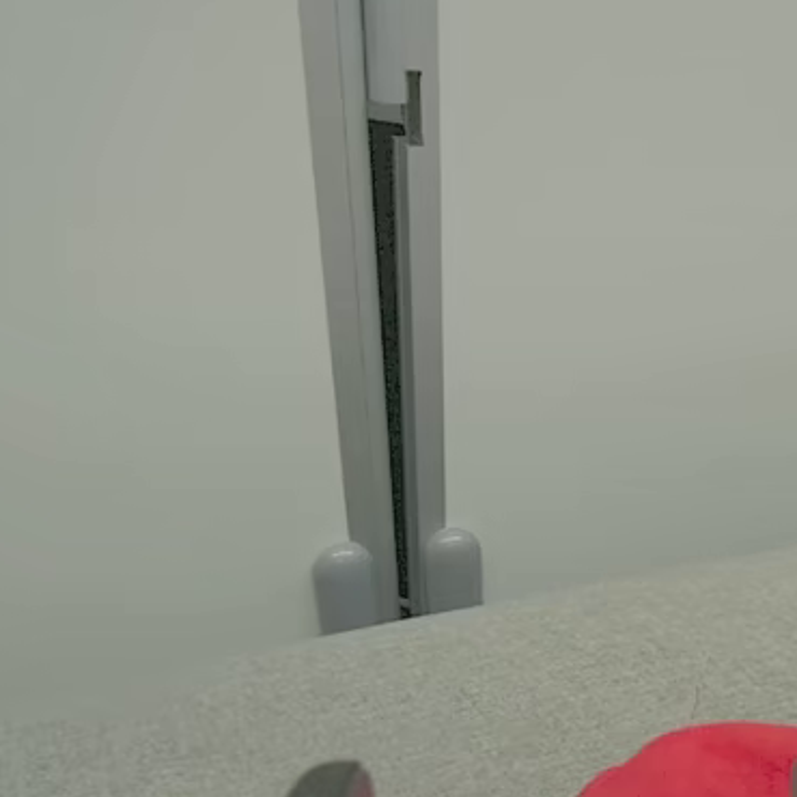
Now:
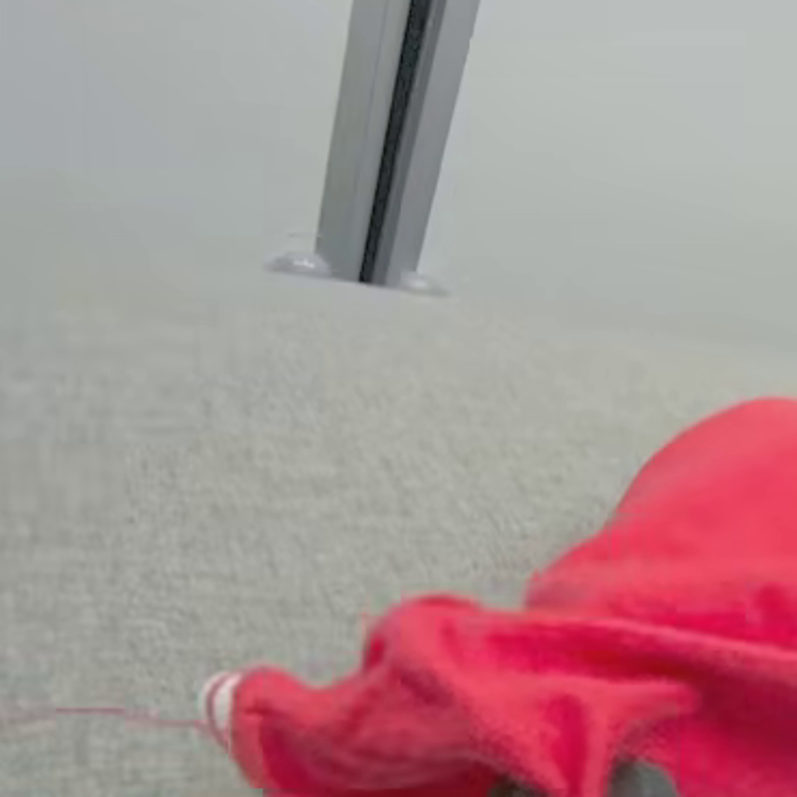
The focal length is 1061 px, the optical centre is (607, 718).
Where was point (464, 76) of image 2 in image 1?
[444, 345]
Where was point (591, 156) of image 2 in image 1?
[580, 374]
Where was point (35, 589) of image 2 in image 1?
out of view
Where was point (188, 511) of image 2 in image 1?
out of view
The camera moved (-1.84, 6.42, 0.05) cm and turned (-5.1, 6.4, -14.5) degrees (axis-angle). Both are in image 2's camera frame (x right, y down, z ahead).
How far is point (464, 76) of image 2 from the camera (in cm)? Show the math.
Same point in image 1: (444, 345)
Lens distortion: too large to triangulate
Depth ≈ 60.0 cm
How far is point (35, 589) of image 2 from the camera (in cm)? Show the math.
Same point in image 1: out of view, so can't triangulate
Depth ≈ 18.8 cm
